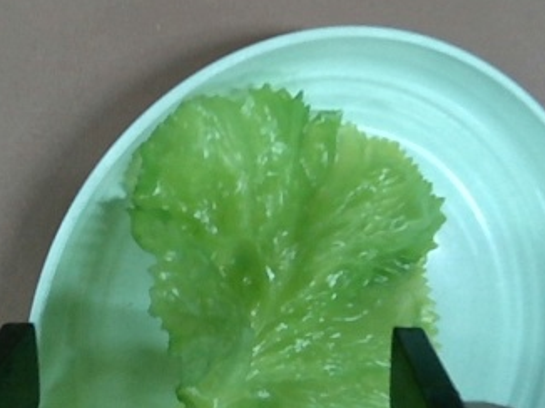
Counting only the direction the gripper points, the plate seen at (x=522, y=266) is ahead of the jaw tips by 6.9 cm.
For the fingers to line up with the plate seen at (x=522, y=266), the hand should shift 10.7 cm right.
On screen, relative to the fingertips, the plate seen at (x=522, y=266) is higher.
